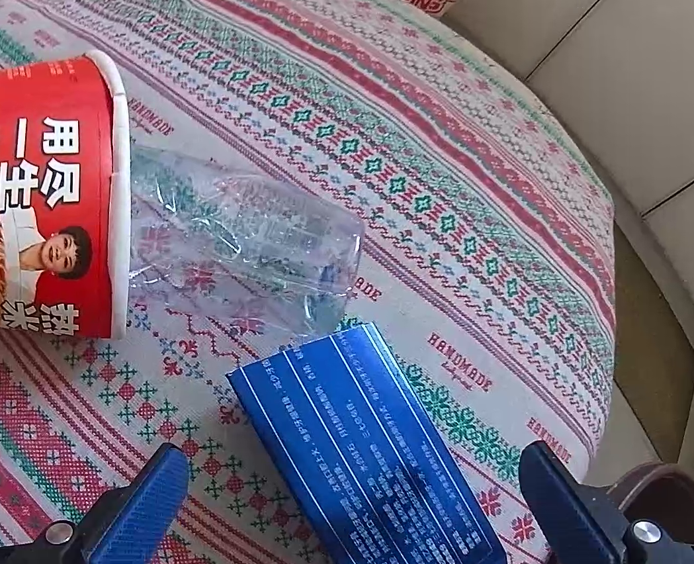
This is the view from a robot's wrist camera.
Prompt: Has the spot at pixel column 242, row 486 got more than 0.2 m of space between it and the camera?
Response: No

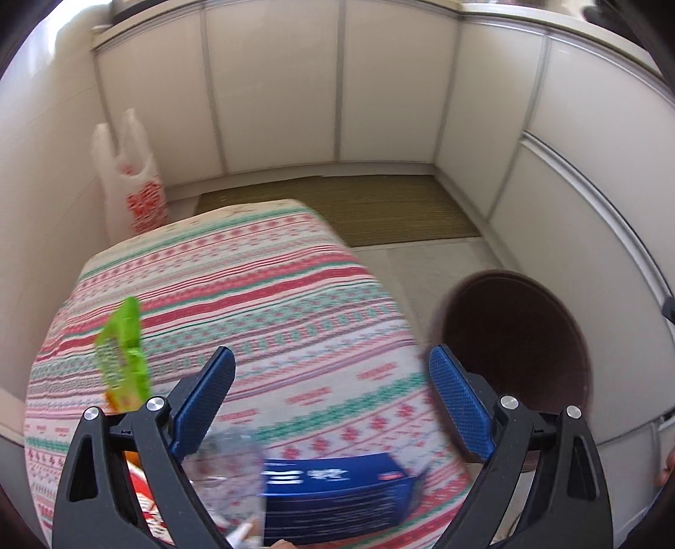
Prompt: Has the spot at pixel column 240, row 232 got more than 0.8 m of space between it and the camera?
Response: No

